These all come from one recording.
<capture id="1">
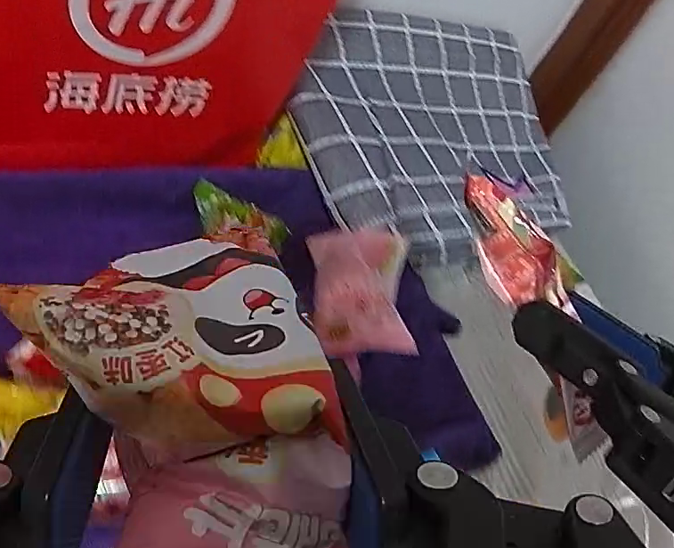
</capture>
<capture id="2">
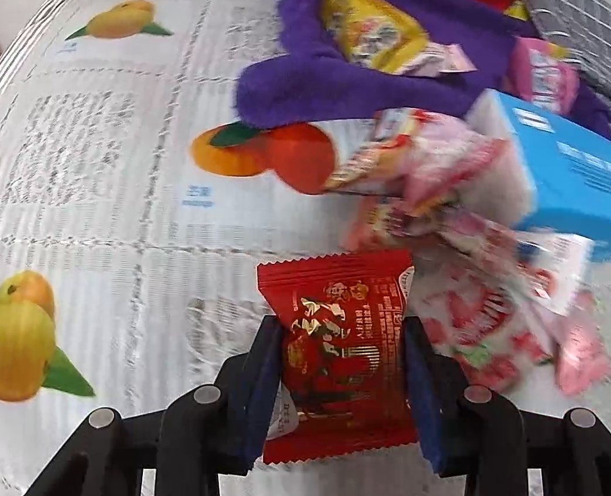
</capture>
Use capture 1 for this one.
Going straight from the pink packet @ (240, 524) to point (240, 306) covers 41 mm.
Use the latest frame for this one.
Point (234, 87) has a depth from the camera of 213 mm.
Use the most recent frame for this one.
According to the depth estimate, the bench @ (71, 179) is 163 mm from the camera.
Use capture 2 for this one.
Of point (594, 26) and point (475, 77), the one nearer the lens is point (475, 77).
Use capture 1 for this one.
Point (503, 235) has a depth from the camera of 195 mm.
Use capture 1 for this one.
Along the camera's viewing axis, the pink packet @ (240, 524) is 83 mm out.
